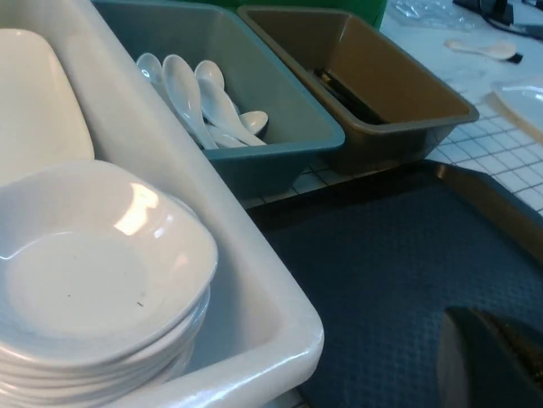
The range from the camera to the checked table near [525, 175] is 76 centimeters.
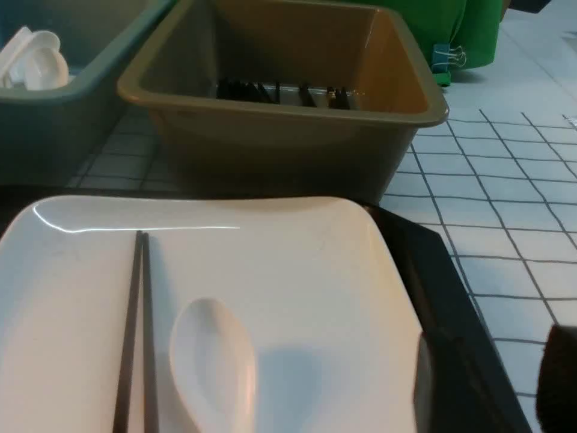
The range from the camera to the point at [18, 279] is 32 centimeters.
